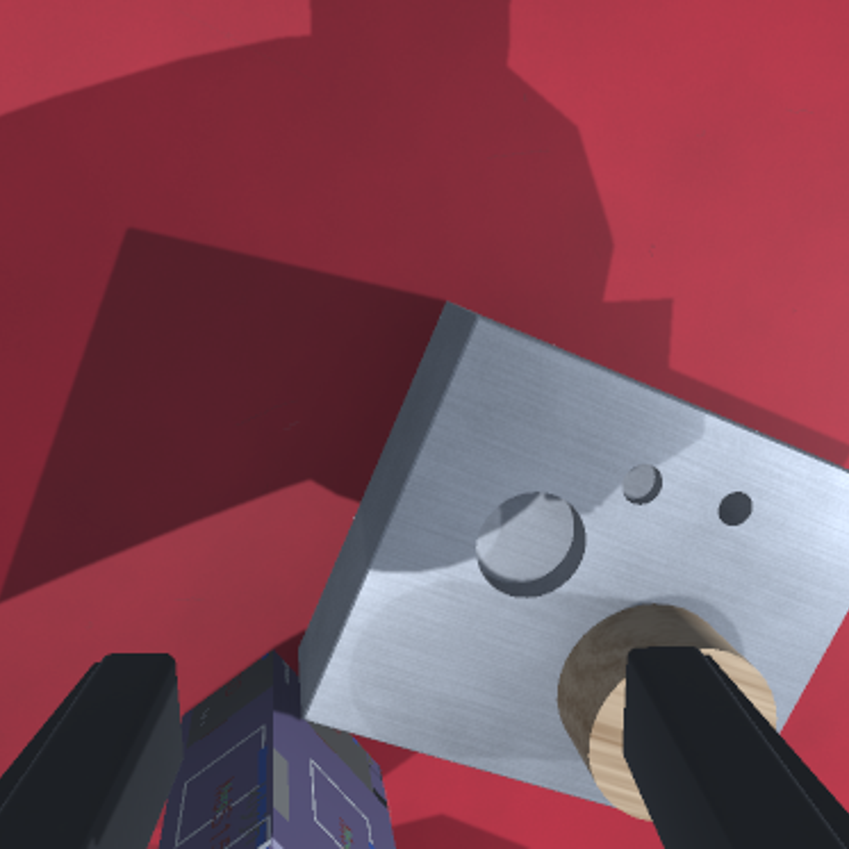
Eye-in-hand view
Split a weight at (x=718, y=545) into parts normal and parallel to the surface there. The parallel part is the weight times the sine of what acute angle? 0 deg.
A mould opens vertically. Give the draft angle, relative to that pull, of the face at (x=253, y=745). 0 deg.
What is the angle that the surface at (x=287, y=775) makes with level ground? 90 deg.
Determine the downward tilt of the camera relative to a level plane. 72 deg.
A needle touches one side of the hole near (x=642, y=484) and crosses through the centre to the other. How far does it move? 1.0 cm.
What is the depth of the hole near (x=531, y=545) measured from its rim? 0.8 cm.
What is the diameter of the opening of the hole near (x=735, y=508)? 0.9 cm.
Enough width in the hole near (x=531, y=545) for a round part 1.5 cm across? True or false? True.
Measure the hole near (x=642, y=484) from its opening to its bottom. 0.4 cm.
